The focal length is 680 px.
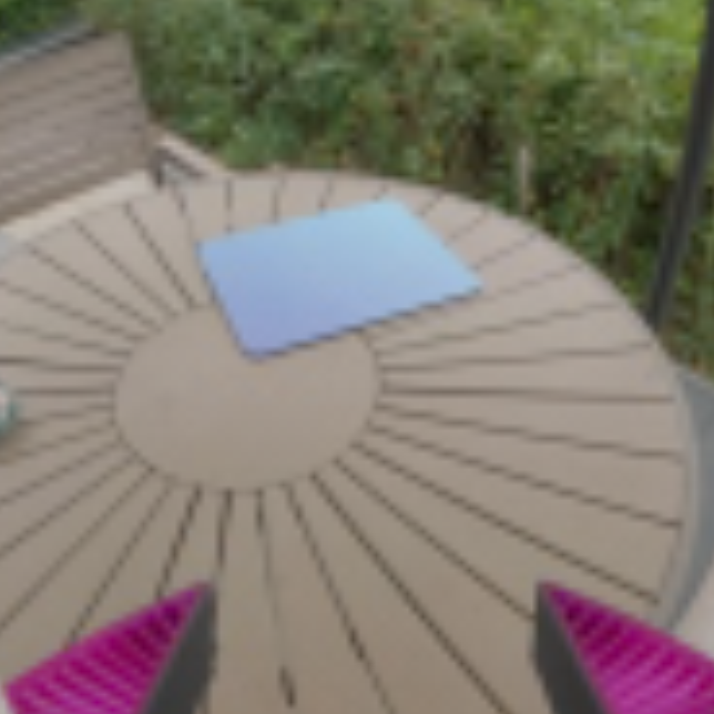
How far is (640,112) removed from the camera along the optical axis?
5.135 ft

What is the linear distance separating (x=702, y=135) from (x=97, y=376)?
0.909 meters

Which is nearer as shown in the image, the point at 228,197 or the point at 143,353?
the point at 143,353

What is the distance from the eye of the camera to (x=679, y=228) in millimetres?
1038

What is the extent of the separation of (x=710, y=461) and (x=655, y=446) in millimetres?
998

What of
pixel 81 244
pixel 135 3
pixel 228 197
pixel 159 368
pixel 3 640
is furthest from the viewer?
pixel 135 3

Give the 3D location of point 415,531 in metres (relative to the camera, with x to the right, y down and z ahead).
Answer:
(0.042, 0.129, 0.489)

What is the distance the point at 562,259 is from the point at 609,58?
118.2cm

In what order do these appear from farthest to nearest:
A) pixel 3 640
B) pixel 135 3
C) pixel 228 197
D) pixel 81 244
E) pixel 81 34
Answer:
pixel 81 34 → pixel 135 3 → pixel 228 197 → pixel 81 244 → pixel 3 640

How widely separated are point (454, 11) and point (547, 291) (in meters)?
1.622

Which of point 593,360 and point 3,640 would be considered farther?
point 593,360

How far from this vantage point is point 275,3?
2511 millimetres

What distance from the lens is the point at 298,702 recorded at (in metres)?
0.390

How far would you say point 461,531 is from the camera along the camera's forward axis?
487 millimetres

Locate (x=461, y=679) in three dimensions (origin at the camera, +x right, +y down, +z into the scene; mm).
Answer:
(66, 208, 399)

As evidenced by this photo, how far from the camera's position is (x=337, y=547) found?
0.480 metres

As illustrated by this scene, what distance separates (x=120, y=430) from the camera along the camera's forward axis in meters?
0.562

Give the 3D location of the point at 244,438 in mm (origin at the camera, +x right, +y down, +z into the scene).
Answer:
(-94, 68, 557)

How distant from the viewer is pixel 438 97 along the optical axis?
201.4 centimetres

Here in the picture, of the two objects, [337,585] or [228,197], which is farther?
[228,197]

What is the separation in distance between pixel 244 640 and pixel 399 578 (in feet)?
0.382

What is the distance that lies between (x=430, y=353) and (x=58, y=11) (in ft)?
11.740

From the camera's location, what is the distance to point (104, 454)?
1.779 ft
